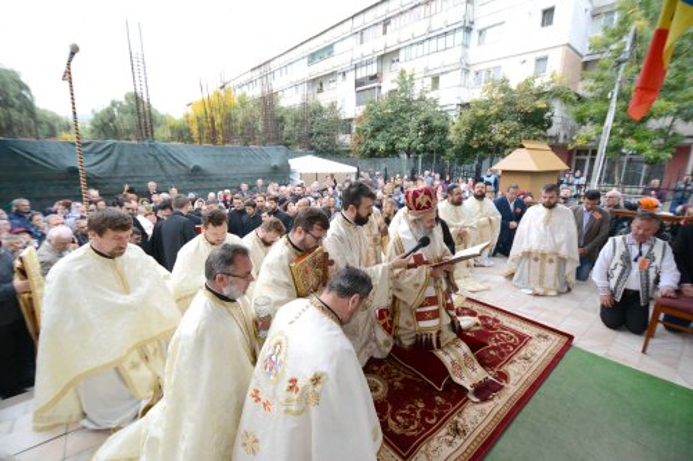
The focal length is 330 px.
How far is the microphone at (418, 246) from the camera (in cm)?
355.5
